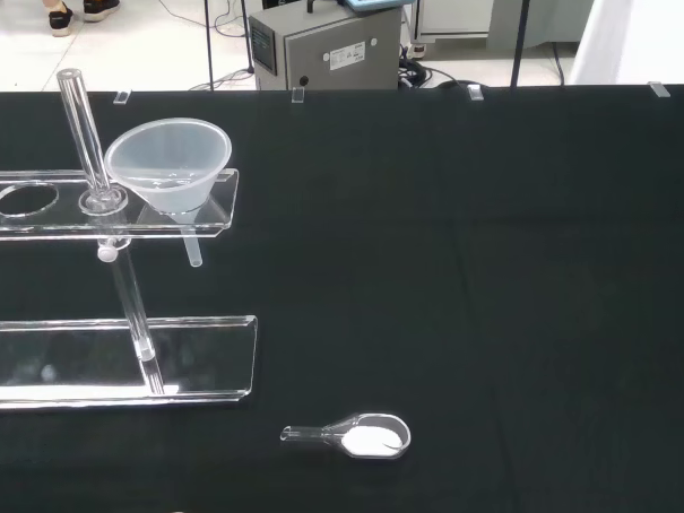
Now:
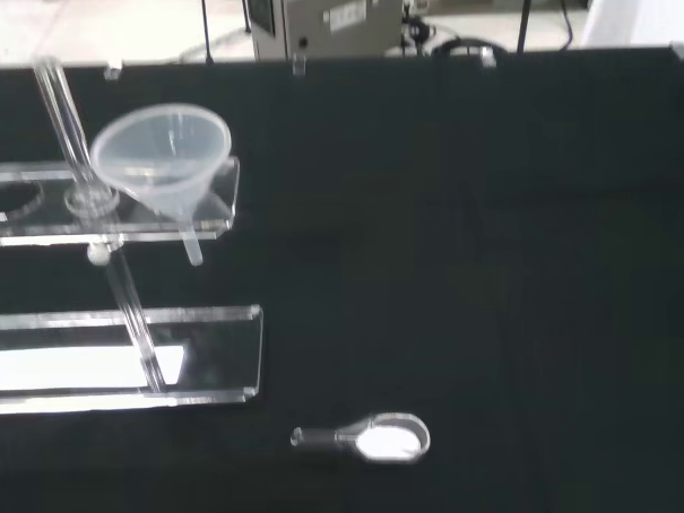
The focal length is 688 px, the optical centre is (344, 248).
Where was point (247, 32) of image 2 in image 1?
[250, 71]
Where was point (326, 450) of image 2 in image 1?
[313, 446]
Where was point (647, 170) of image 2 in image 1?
[624, 197]
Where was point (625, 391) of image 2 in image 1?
[598, 398]
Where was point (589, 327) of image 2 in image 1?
[565, 339]
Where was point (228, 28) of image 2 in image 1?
[232, 69]
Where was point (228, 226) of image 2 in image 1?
[227, 227]
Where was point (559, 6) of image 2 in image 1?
[551, 52]
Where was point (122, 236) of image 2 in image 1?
[129, 236]
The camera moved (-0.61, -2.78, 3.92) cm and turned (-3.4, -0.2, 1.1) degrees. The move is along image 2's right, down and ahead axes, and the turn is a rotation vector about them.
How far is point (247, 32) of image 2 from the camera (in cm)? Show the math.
In image 1: (250, 71)
Lens distortion: small
Without the rotation = (250, 71) rotated by (3.4, 0.2, -1.1) degrees = (247, 29)
Parallax in y = 29 − 32 = -3 px, too small to triangulate
Depth ≈ 249.3 cm
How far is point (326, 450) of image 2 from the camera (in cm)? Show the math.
In image 1: (313, 446)
Lens distortion: small
Without the rotation = (313, 446) rotated by (3.4, 0.2, -1.1) degrees = (319, 403)
Parallax in y = 403 − 450 = -47 px
Pixels from centre = 403 − 248 = 155 px
Depth = (focal length × move down − pixels from centre × move ahead) / parallax = (688 × (-2.78) − 155 × 3.92) / (-47) = (-1912.64 − 607.6) / (-47) = -2520.24 / (-47) = 53.6 cm
